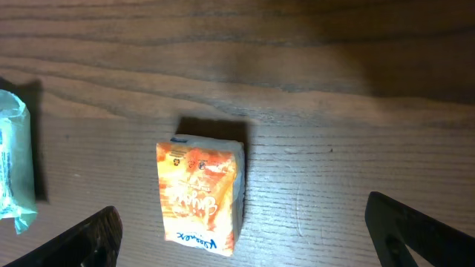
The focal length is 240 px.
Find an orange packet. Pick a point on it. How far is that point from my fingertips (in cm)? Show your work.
Where the fingertips would meet: at (234, 220), depth ~ 9.5 cm
Orange packet: at (200, 170), depth ~ 14.2 cm
Forward = object depth - fingertip depth = 14.2 - 9.5 = 4.7 cm
Right of the fingertips ~ -2.0 cm
Down from the fingertips ~ -1.3 cm
Straight-line distance = sqrt(forward**2 + right**2 + down**2) = sqrt(4.7**2 + (-2.0)**2 + (-1.3)**2) = 5.3 cm
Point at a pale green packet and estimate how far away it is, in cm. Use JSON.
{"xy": [17, 182], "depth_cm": 19.8}
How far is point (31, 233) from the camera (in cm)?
24.8
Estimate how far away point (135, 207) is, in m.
0.202
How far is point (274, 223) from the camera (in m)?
0.174
